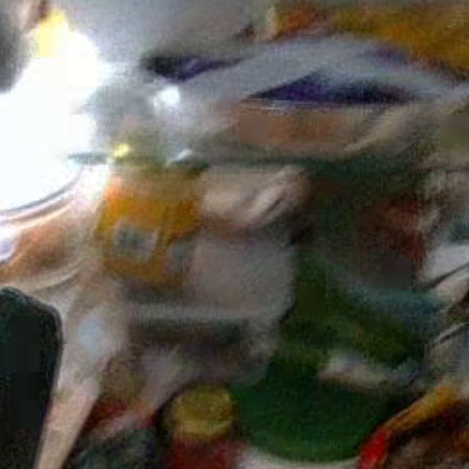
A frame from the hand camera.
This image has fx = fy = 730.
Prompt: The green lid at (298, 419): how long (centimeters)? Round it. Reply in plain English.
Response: It comes to about 9 cm.

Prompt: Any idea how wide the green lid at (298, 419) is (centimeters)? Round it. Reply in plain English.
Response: That'd be about 5 cm.

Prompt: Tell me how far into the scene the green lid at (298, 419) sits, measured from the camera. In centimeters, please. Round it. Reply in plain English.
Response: Depth: 44 cm.

